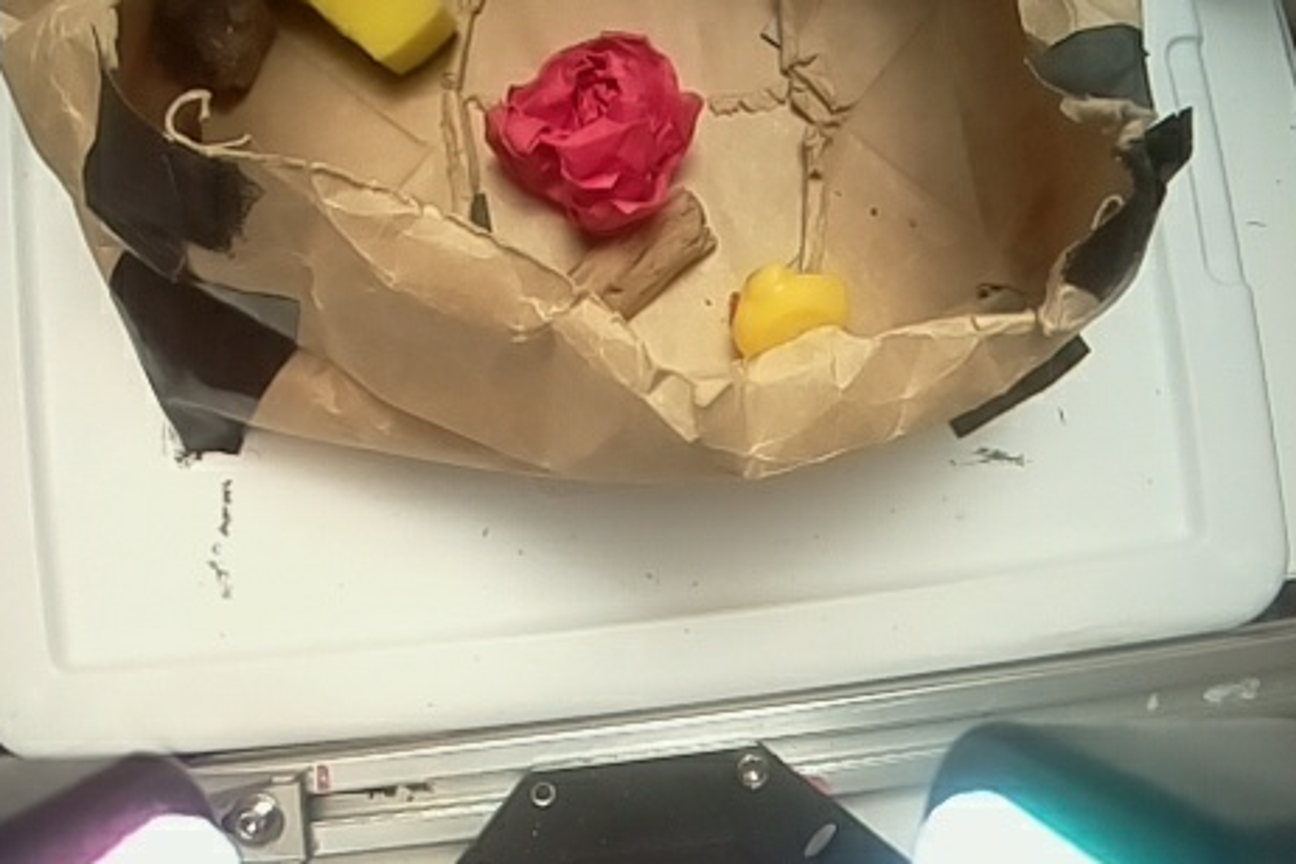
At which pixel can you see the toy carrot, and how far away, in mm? Not found
